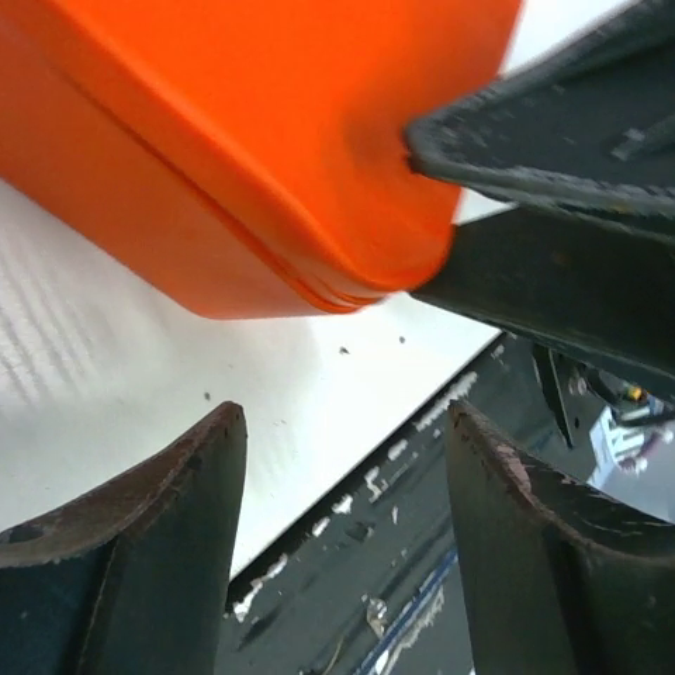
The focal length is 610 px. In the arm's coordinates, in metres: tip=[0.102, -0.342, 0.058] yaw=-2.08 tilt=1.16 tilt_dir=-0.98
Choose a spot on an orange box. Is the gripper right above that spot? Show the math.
Orange box: pixel (191, 120)
Spot straight below the gripper: (230, 410)
Gap right in the image ≈ -0.056 m
Gap up in the image ≈ 0.050 m
Image right, in the arm's axes = (cos(yaw), sin(yaw)) = (cos(-2.08), sin(-2.08)) = (-0.487, -0.873)
Image up, in the arm's axes = (-sin(yaw), cos(yaw)) = (0.873, -0.487)
Move = gap right × image right + gap up × image up = -0.056 × (-0.487, -0.873) + 0.050 × (0.873, -0.487) = (0.071, 0.025) m
Target = tip + move = (0.102, -0.342) + (0.071, 0.025) = (0.173, -0.317) m
Distance to move = √(0.071² + 0.025²) = 0.075 m
Lined up (within 0.02 m)? 0.075 ≥ 0.02, so no
